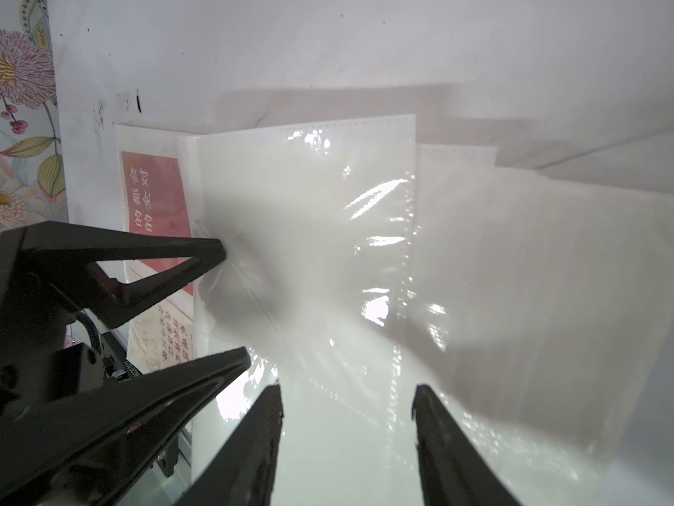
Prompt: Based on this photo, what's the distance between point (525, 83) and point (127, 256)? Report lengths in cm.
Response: ~17.3 cm

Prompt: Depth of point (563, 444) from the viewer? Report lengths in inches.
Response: ~3.7 in

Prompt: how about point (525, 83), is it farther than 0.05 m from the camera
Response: yes

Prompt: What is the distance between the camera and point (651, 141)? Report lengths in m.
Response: ~0.071 m

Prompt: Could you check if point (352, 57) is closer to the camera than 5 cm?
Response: no

